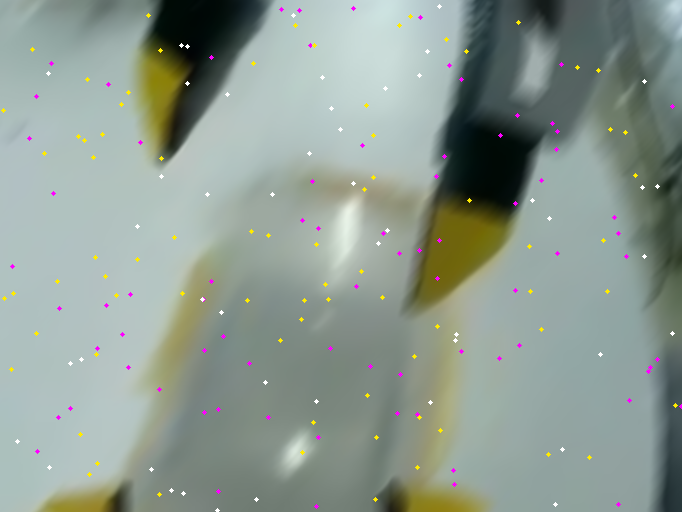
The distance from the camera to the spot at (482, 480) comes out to 7.9 inches.
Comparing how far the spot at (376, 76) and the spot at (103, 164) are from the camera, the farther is the spot at (376, 76).
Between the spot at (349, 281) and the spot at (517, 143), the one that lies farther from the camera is the spot at (349, 281).
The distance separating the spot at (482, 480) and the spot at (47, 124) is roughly 17.6 inches.
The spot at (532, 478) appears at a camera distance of 8.0 inches.
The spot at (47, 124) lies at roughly 11.6 inches from the camera.
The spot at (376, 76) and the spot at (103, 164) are 10.5 inches apart.
